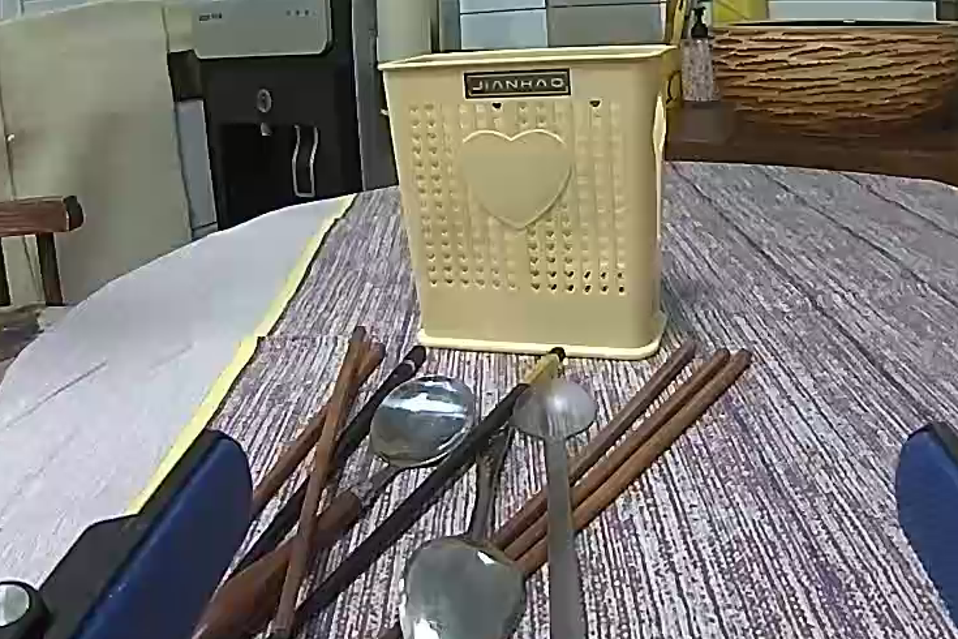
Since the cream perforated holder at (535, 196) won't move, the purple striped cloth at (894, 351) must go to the left in the image to meet it.
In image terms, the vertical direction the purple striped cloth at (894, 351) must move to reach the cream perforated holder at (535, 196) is up.
